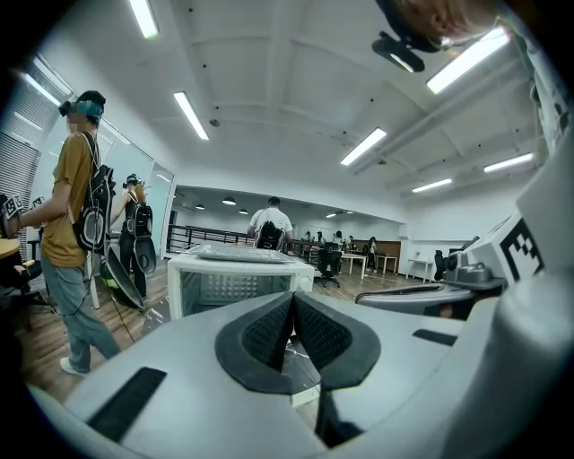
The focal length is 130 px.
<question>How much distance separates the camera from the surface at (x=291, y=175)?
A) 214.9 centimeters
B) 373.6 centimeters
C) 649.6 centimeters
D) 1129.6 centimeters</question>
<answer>B)</answer>
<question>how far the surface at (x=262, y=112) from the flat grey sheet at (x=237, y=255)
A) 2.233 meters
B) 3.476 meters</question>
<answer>B)</answer>
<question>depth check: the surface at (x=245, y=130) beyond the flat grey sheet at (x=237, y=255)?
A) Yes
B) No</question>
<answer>A)</answer>
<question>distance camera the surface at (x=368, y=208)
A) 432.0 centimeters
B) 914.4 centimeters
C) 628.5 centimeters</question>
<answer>A)</answer>
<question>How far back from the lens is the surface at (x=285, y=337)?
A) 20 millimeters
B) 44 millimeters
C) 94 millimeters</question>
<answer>C)</answer>
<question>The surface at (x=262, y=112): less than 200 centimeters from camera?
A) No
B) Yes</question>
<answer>A)</answer>
